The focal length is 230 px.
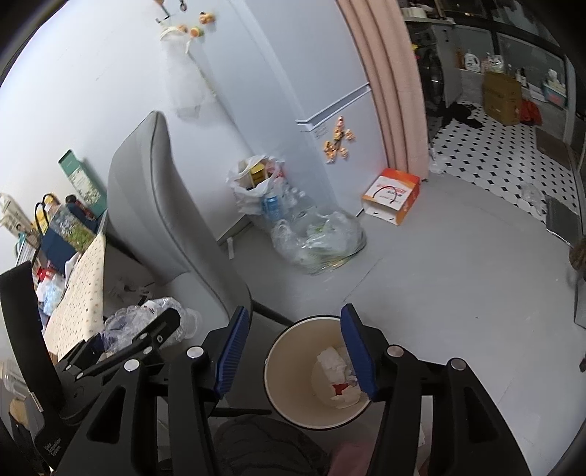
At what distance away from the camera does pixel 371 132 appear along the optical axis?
0.901 meters

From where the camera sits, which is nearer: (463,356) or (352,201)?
(463,356)

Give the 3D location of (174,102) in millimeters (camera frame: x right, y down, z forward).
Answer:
(-559, -698, 780)

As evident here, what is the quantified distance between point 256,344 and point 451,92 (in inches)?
94.00

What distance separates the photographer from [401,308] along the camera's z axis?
2.544 feet

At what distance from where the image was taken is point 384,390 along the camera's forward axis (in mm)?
64

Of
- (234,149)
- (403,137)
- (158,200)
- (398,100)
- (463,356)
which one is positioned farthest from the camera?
(234,149)

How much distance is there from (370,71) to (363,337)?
1066 millimetres

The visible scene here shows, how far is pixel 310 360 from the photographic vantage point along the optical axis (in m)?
0.591

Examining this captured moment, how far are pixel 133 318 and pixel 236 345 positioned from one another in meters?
0.131

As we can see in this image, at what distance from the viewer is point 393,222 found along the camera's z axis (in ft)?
3.279

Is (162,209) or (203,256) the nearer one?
(162,209)

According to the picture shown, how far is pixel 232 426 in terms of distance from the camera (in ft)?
0.985

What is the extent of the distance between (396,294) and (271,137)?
2.770 feet

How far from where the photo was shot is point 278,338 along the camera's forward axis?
1.519ft

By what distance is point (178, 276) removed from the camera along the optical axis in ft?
2.278

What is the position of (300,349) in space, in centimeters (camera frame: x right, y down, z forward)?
(1.8, 24.6, 52.7)
